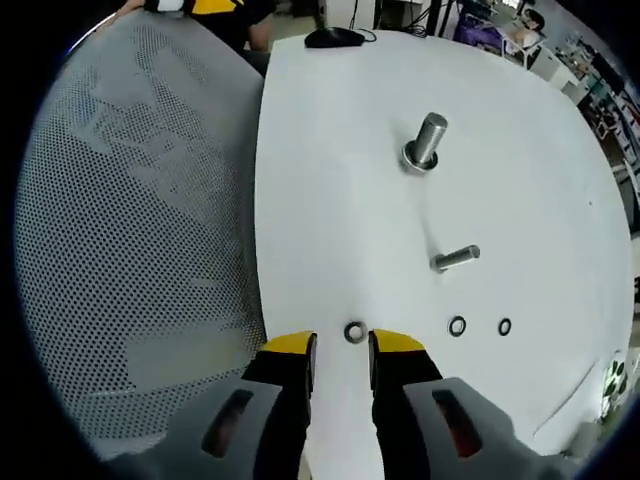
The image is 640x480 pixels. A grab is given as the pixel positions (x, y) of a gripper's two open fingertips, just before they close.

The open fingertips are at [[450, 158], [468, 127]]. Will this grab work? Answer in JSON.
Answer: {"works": false, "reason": "slips"}

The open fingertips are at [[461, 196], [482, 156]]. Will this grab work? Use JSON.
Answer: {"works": false, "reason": "misses"}

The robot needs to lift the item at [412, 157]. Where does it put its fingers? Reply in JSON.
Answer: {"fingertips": [[403, 141], [446, 141]]}

